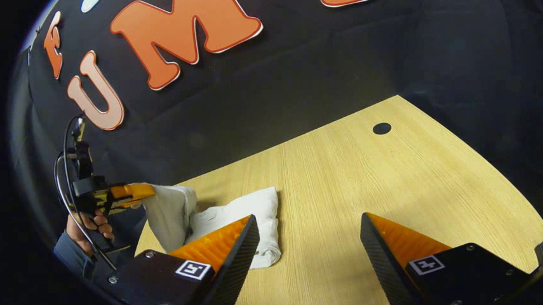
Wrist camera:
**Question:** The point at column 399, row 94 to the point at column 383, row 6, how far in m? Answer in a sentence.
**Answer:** The 3D distance between the point at column 399, row 94 and the point at column 383, row 6 comes to 0.356 metres.

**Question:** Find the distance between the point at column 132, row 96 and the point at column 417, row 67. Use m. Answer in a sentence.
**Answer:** A string stretched from the point at column 132, row 96 to the point at column 417, row 67 would measure 0.939 metres.

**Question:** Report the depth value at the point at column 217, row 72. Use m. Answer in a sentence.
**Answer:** The range from the camera to the point at column 217, row 72 is 0.496 metres.

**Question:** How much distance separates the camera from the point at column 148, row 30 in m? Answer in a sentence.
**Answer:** Along the camera's viewing axis, the point at column 148, row 30 is 0.368 metres out.

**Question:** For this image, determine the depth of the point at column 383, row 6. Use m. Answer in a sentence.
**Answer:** The range from the camera to the point at column 383, row 6 is 0.341 metres.

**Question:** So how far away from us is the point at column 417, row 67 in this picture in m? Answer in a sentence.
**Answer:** The z-distance from the camera to the point at column 417, row 67 is 0.483 metres.

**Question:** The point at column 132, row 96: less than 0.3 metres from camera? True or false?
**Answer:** false

